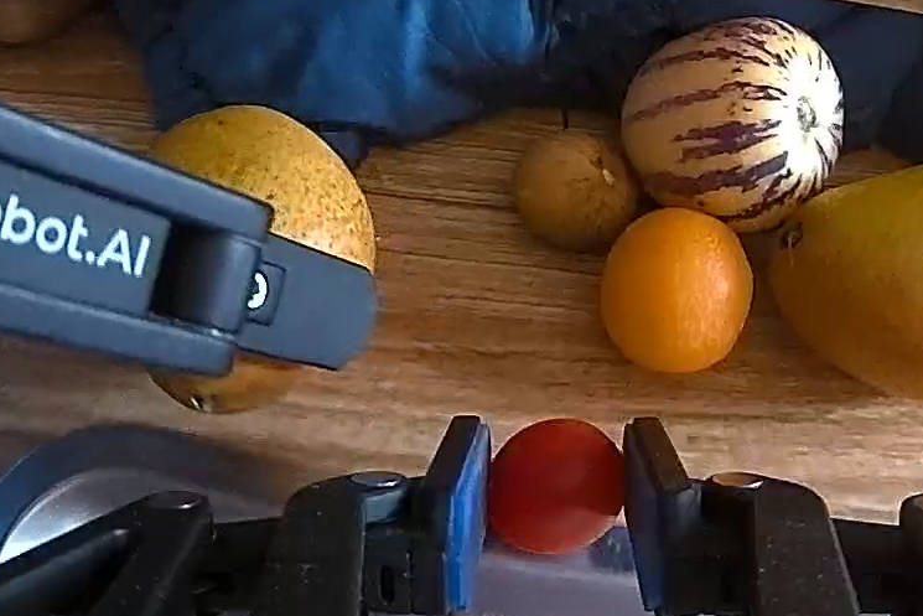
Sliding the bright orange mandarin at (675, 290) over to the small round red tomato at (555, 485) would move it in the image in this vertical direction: down.
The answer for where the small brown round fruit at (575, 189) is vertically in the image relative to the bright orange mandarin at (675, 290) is up.
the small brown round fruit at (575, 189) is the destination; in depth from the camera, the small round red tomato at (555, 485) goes farther
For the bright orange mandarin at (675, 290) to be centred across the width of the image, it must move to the left.
